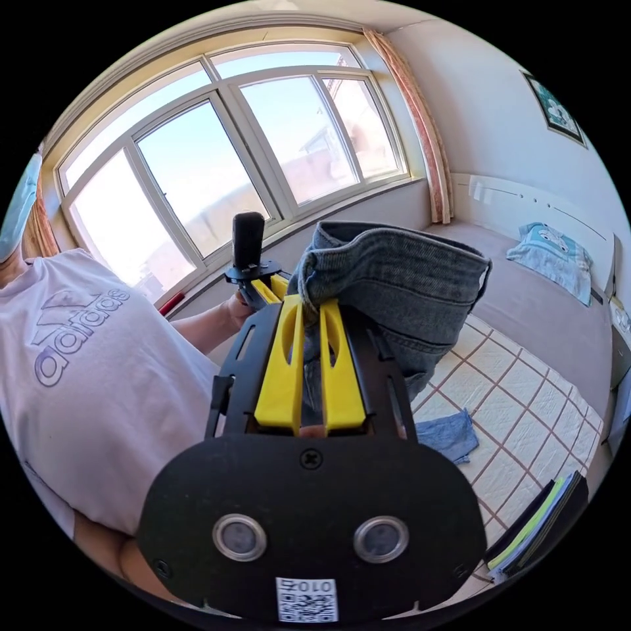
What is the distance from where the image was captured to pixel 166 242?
117.2 centimetres

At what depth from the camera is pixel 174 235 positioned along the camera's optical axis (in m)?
1.16

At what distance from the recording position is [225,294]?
4.503 feet

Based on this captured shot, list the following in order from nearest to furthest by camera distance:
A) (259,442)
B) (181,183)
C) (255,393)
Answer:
1. (259,442)
2. (255,393)
3. (181,183)

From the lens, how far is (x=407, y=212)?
5.380 ft

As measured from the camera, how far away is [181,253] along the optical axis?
1273 millimetres

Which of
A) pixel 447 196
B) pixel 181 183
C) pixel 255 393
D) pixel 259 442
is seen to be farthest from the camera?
pixel 447 196

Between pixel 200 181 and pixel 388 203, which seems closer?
pixel 200 181

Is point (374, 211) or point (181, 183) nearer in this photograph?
point (181, 183)

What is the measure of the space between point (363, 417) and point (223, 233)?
1778 mm

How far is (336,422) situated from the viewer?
0.198 feet

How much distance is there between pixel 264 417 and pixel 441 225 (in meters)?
2.47

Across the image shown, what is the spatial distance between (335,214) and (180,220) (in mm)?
1335

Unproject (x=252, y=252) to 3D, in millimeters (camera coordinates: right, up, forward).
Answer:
(-97, 110, 264)

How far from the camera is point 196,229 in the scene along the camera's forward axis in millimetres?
1270

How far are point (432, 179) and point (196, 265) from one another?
2535 millimetres

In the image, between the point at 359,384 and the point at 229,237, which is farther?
the point at 229,237

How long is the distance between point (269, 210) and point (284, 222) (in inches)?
7.34

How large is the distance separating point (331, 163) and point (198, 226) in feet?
4.50

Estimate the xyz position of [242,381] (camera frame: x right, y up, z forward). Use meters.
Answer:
(-0.030, -0.024, 0.072)

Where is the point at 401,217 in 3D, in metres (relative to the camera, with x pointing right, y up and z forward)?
(0.913, 1.118, 1.644)

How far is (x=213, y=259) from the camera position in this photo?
1.40 meters

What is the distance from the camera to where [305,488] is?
0.04 m
